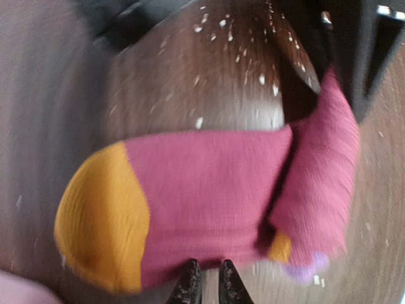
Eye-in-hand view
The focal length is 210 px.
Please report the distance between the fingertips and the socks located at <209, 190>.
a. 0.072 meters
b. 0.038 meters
b
